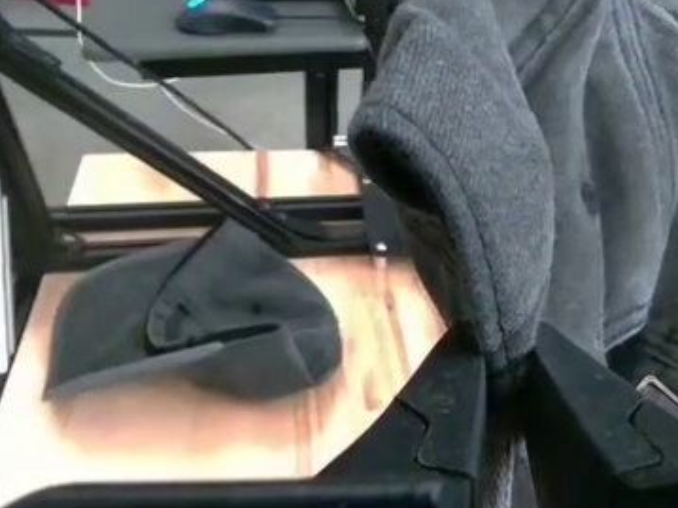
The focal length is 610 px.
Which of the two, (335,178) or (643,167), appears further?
(335,178)

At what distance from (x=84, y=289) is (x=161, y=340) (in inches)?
3.41

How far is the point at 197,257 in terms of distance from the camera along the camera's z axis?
568 millimetres

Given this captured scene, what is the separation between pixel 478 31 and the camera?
0.105m

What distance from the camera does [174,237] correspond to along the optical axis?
2.085ft

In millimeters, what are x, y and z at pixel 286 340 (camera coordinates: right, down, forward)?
(-36, 63, 463)

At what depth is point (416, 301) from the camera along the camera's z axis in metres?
0.587

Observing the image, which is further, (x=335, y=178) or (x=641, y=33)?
(x=335, y=178)

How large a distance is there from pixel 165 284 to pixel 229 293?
53 mm

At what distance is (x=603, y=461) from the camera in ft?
0.190

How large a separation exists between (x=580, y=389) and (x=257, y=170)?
679mm

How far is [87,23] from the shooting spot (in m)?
0.840

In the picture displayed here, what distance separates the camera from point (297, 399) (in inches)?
20.19

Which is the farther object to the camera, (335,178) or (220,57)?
(220,57)

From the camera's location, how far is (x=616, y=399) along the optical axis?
7.0cm

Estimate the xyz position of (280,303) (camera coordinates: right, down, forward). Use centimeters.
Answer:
(-4.9, 4.3, 56.2)

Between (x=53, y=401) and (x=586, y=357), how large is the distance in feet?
1.652

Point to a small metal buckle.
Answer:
(663,401)
